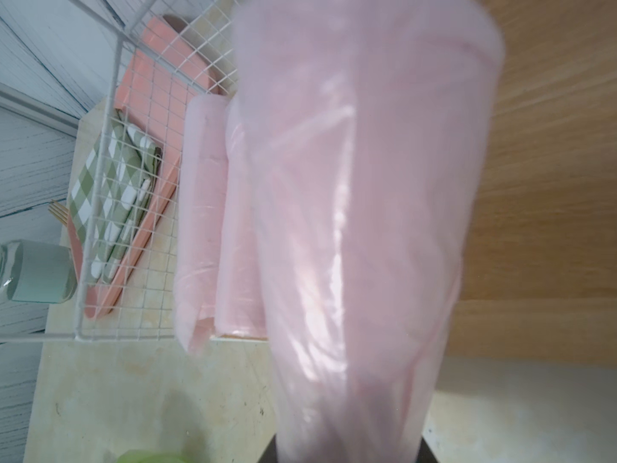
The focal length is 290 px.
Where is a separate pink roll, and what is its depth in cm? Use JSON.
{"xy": [202, 182], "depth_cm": 17.0}
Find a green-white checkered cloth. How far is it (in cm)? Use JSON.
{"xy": [128, 195], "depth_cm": 30.7}
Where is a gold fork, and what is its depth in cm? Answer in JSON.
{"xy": [60, 210], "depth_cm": 44.4}
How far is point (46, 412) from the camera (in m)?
0.417
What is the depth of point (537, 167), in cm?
11.5
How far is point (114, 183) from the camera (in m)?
0.336
